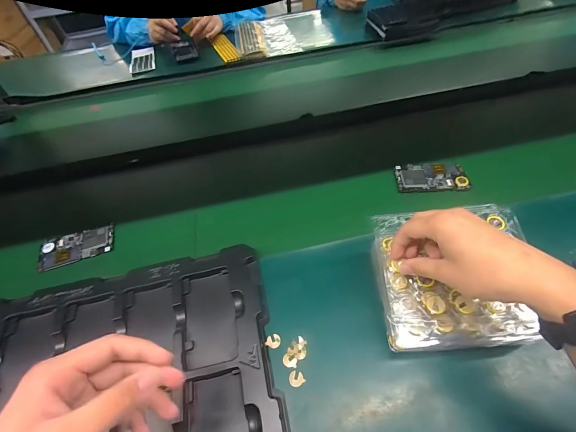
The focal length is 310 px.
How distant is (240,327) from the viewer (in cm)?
40.8

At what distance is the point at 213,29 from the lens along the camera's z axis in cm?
96.5

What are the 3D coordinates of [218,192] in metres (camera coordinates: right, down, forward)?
(-0.281, -0.096, 1.235)

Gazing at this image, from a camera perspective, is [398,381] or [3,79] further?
[3,79]

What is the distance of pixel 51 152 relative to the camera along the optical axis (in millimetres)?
883

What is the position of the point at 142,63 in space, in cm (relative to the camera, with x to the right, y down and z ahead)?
(-45.0, -47.1, 95.1)

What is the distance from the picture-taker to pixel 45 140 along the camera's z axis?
86.2cm

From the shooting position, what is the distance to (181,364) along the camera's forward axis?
1.266 ft

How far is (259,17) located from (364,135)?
1.923 ft

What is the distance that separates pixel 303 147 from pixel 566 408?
1.105 m

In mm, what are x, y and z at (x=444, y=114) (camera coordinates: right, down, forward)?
(588, -379, 1154)

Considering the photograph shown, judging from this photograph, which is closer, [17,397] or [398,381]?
[17,397]

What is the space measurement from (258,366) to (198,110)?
3.409 feet

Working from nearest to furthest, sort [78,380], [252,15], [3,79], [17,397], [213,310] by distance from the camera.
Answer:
[17,397] → [78,380] → [213,310] → [252,15] → [3,79]

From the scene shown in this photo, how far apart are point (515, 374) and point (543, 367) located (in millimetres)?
34

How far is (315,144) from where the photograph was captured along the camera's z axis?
1.297 metres

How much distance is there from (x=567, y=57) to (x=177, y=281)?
161.0cm

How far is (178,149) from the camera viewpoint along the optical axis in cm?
112.6

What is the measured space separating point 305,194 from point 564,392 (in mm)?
1093

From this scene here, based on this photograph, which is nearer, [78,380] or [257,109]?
[78,380]

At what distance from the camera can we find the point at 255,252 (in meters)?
0.467

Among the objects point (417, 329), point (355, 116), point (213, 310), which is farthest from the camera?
point (355, 116)

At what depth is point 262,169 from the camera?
1295 mm
